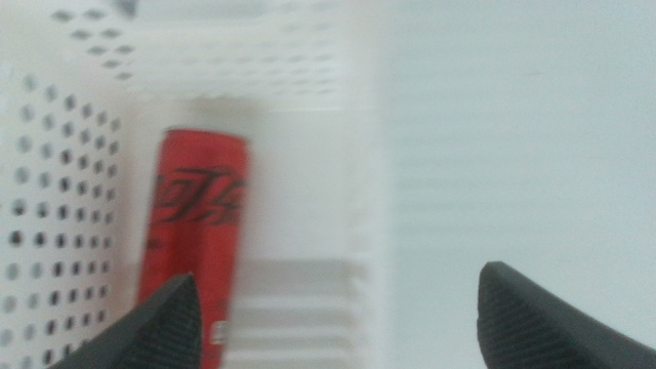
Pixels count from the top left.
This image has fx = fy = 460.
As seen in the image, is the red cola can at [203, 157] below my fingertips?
no
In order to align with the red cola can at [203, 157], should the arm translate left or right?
left
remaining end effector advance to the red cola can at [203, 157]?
5.6 inches
